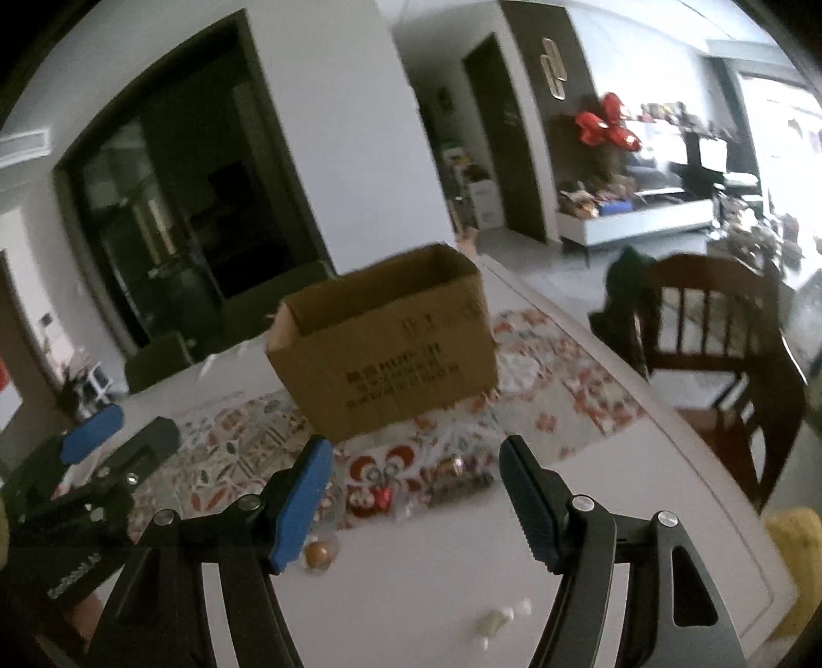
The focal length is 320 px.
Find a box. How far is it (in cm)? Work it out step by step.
Pixel: (386, 345)
Edges: (279, 378), (487, 309)
Span in the image = √((487 − 279)² + (378 − 309)²) = 219 px
Real span ≈ 22.3 cm
Depth = focal length × real span / span in the image = 320 × 22.3 / 219 = 32.6 cm
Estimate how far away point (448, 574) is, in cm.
21.2
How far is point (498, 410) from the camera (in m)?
0.34
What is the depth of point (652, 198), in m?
1.98
